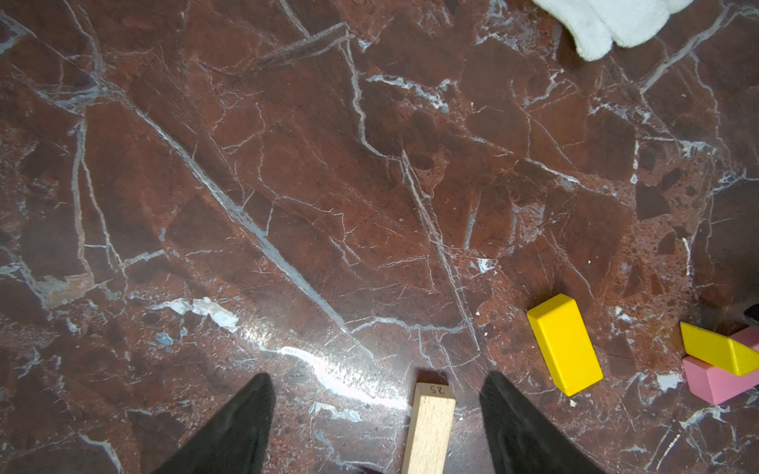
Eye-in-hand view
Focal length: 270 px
The pale tan wooden block at [425, 443] is placed, relative to the yellow block at [554, 318], to the left in this shot.
Vertical direction in the photo, the yellow block at [554, 318] to the pale tan wooden block at [425, 443]: down.
